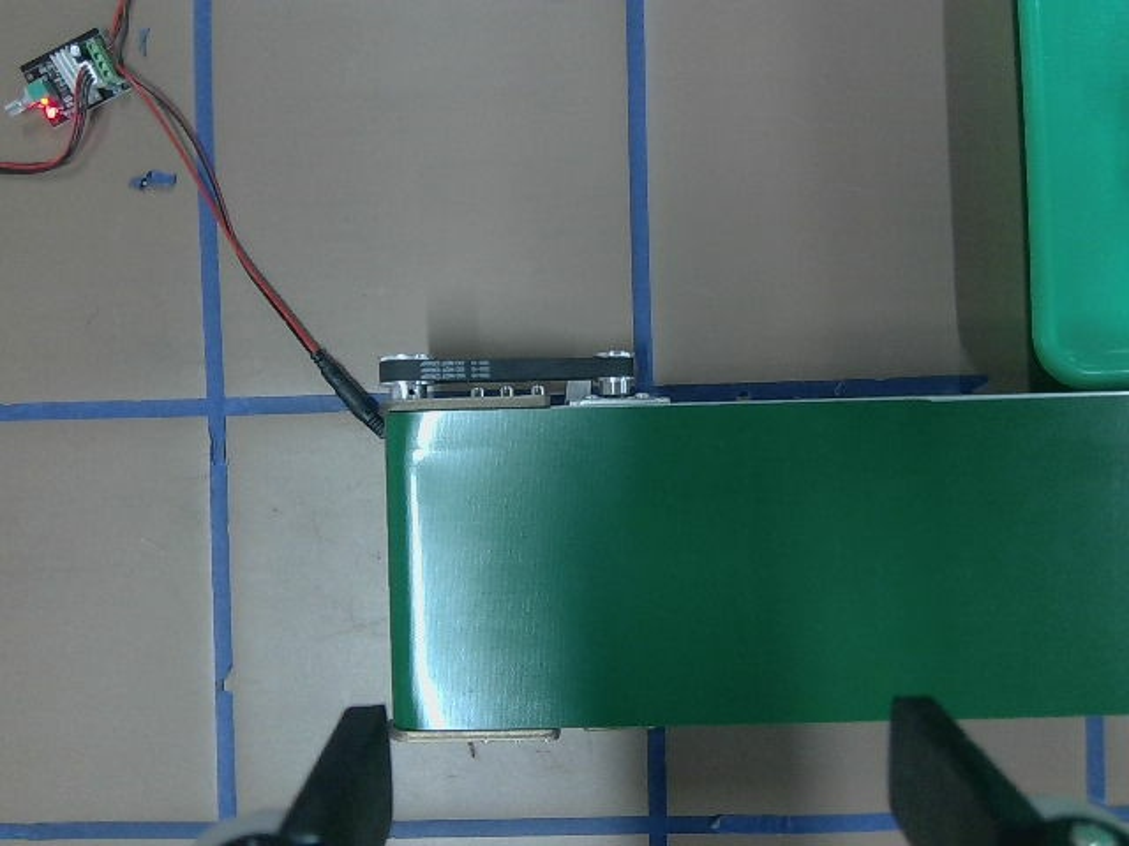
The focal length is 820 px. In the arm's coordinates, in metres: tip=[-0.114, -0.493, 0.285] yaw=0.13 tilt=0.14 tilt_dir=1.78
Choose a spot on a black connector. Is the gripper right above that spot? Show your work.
Black connector: pixel (355, 397)
Spot straight below the gripper: (606, 564)
Offset right in the image ≈ -0.134 m
Offset up in the image ≈ 0.086 m
Image right, in the arm's axes = (cos(yaw), sin(yaw)) = (cos(0.13), sin(0.13)) = (0.992, 0.130)
Image up, in the arm's axes = (-sin(yaw), cos(yaw)) = (-0.130, 0.992)
Move = offset right × image right + offset up × image up = -0.134 × (0.992, 0.130) + 0.086 × (-0.130, 0.992) = (-0.144, 0.068) m
Target = tip + move = (-0.114, -0.493) + (-0.144, 0.068) = (-0.258, -0.425) m
Distance to move = √((-0.144)² + 0.068²) = 0.159 m
Lined up (within 0.02 m)? 0.159 ≥ 0.02, so no
